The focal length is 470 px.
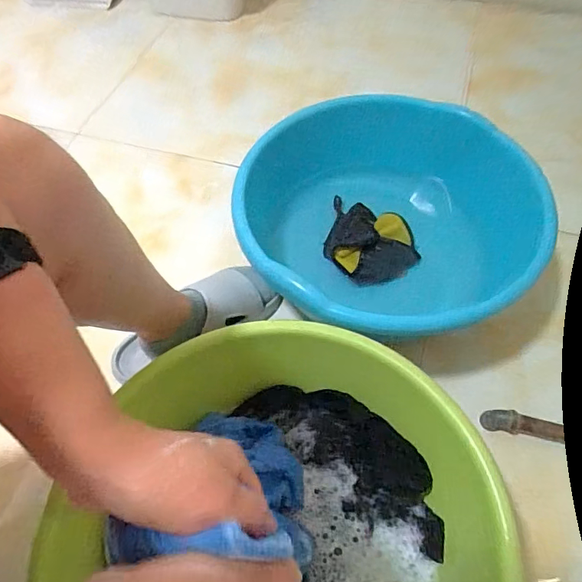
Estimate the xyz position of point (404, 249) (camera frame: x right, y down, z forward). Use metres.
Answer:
(0.192, -0.071, 0.799)

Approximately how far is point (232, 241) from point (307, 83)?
56.6 centimetres

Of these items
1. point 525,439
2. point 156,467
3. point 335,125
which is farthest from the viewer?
point 335,125

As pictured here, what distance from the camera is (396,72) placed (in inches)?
47.50

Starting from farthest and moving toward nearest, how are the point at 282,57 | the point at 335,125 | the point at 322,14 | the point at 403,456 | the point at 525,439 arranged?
the point at 322,14 > the point at 282,57 > the point at 335,125 > the point at 525,439 > the point at 403,456

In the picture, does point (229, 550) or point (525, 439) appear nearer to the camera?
point (229, 550)

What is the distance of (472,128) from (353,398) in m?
0.482

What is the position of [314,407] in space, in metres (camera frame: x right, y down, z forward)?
(0.031, 0.156, 0.636)

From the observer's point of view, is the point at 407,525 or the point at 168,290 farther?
the point at 168,290

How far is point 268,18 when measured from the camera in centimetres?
129.6

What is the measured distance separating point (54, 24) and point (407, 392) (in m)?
1.546

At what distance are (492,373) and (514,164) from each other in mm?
328

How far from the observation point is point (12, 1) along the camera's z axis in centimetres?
143.5

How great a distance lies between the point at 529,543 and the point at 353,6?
54.15 inches

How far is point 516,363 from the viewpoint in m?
0.696

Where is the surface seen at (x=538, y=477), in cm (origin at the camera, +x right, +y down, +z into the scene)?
(32.9, 24.8, 62.8)

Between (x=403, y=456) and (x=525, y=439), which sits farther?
(x=525, y=439)

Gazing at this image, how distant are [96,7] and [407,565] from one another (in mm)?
1558

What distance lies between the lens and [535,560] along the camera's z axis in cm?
60.5

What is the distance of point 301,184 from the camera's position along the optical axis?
2.748ft

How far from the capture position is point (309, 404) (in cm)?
63.7

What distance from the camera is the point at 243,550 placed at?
0.238m

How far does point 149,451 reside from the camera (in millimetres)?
239
